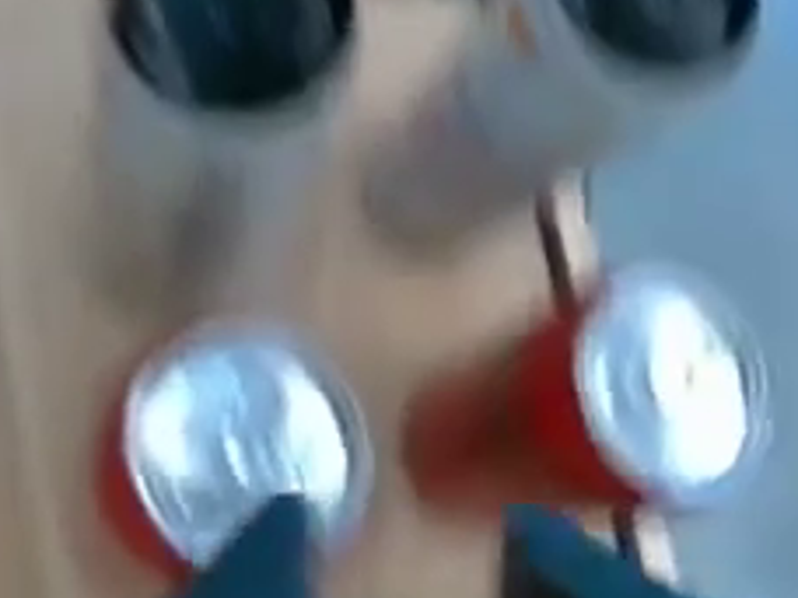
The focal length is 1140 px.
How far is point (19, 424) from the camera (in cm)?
40.4
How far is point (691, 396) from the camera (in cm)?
28.3
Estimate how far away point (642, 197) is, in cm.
152.4
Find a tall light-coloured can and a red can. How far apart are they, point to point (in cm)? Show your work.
Tall light-coloured can: pixel (610, 33), depth ≈ 26.3 cm
Red can: pixel (603, 414), depth ≈ 27.8 cm
Gap across the image ≈ 8.9 cm
Depth gap = 27.8 - 26.3 = 1.5 cm
Straight-line distance = √(gap across the image² + depth gap²) = √(8.9² + 1.5²) = 9.0 cm
